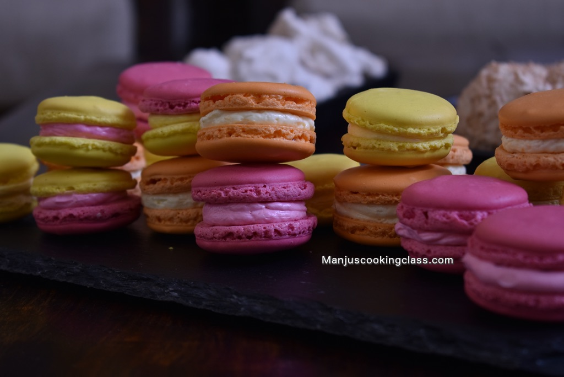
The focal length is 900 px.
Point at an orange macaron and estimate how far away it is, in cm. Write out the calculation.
Pixel: (256, 122)
Endpoints: (200, 123), (314, 120)
Size in the image = sqrt((314 - 200)^2 + (123 - 120)^2) = 114 px
Actual size ≈ 4.3 cm
Distance = focal length * actual size / size in the image = 900 * 4.3 / 114 = 33.9 cm
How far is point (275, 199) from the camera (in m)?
0.336
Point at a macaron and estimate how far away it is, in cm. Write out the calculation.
Pixel: (450, 214)
Endpoints: (401, 240), (513, 184)
Size in the image = sqrt((513 - 401)^2 + (240 - 184)^2) = 125 px
Actual size ≈ 4.3 cm
Distance = focal length * actual size / size in the image = 900 * 4.3 / 125 = 31.0 cm
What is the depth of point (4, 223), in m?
0.415
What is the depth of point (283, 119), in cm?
34.1
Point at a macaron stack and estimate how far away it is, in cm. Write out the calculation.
Pixel: (256, 168)
Endpoints: (249, 253), (259, 81)
Size in the image = sqrt((259 - 249)^2 + (253 - 81)^2) = 172 px
Actual size ≈ 6.4 cm
Distance = focal length * actual size / size in the image = 900 * 6.4 / 172 = 33.5 cm
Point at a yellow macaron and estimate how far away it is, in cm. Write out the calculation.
Pixel: (399, 127)
Endpoints: (348, 127), (455, 127)
Size in the image = 455 - 348 = 107 px
Actual size ≈ 4.1 cm
Distance = focal length * actual size / size in the image = 900 * 4.1 / 107 = 34.5 cm
